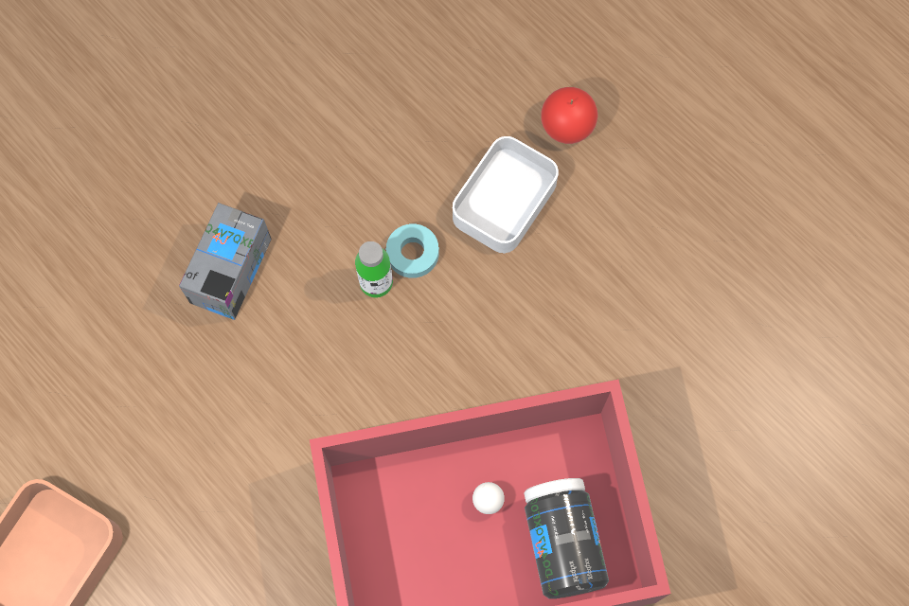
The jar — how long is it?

14 centimeters

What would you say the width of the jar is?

8 centimeters

